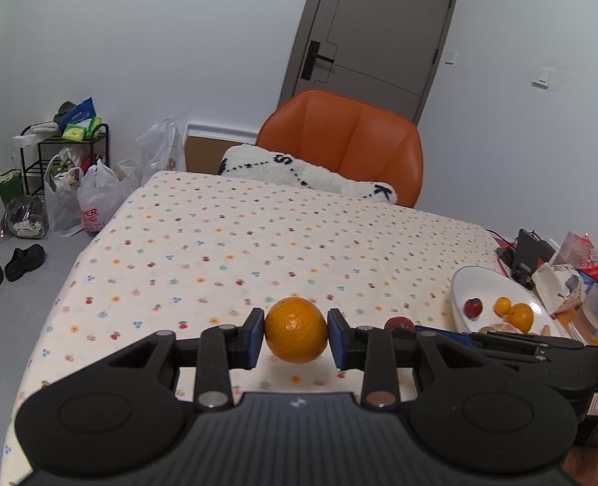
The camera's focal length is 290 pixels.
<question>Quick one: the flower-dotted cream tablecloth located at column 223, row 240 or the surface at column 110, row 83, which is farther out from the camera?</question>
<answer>the surface at column 110, row 83</answer>
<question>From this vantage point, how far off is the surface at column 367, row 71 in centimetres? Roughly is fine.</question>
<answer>144 centimetres</answer>
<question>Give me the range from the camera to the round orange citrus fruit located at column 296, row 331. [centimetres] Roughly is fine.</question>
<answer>14 centimetres</answer>
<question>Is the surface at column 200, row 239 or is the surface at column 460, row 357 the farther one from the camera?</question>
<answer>the surface at column 200, row 239</answer>
